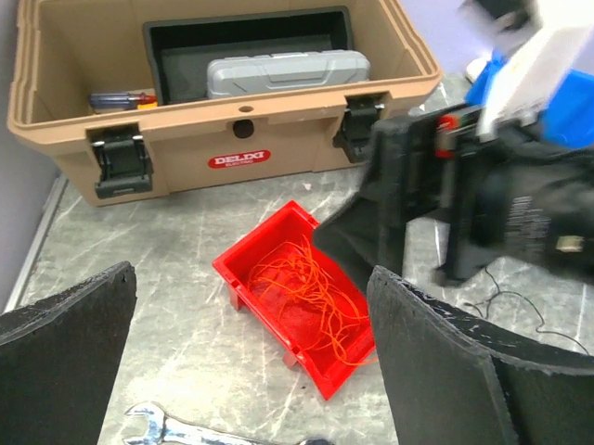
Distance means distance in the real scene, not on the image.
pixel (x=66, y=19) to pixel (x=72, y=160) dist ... 8.2 inches
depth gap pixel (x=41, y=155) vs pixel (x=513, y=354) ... 17.5 inches
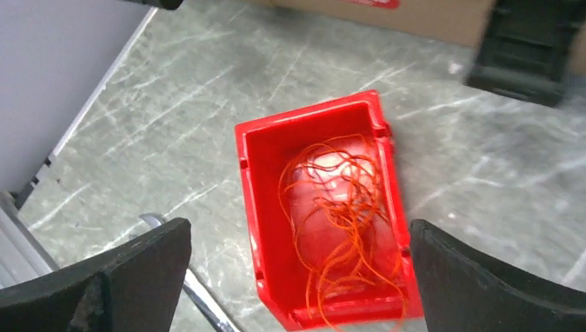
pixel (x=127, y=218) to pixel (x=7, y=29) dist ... 8.9 inches
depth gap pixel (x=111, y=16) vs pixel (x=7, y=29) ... 2.8 inches
